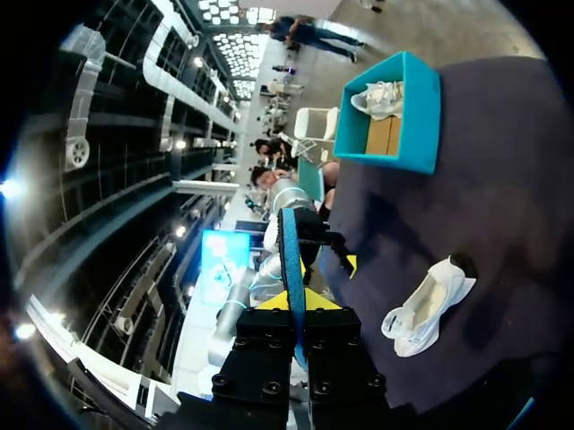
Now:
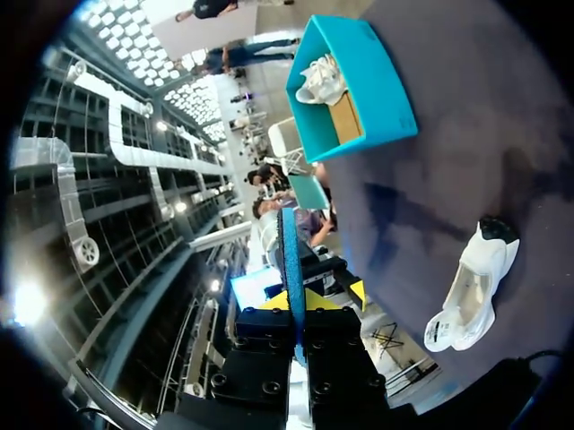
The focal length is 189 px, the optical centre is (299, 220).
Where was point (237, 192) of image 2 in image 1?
[237, 152]
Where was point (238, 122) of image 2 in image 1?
[270, 89]
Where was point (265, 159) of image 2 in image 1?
[280, 135]
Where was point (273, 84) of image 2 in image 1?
[320, 71]
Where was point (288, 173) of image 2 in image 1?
[295, 156]
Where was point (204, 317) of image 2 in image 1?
[158, 257]
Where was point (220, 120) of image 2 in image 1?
[253, 80]
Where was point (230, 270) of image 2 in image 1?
[199, 223]
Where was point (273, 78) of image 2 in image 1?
[323, 66]
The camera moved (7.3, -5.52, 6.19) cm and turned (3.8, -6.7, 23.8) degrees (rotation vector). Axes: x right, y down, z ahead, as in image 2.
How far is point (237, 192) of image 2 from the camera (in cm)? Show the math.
In image 1: (237, 152)
Lens distortion: too large to triangulate
Estimated depth ≈ 720.4 cm
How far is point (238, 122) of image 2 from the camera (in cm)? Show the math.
In image 1: (270, 89)
Lens distortion: too large to triangulate
Estimated depth ≈ 623.6 cm
